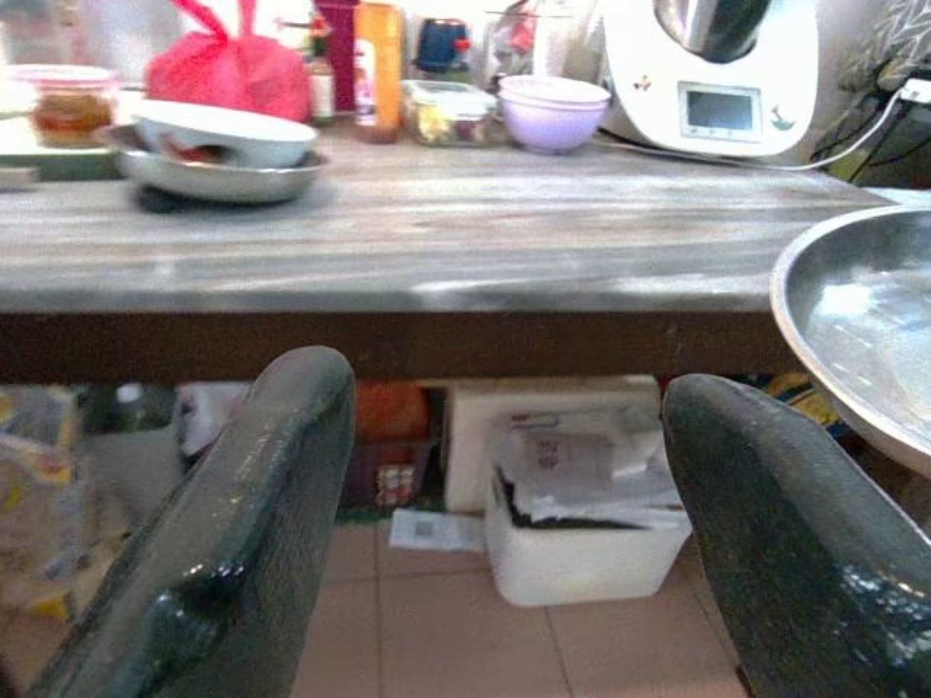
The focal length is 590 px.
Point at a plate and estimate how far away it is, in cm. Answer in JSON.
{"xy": [198, 181], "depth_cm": 43.5}
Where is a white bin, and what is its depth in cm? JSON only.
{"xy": [541, 566], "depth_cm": 90.6}
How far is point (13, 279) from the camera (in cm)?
33.4
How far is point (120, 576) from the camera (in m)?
0.057
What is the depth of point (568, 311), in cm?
40.0
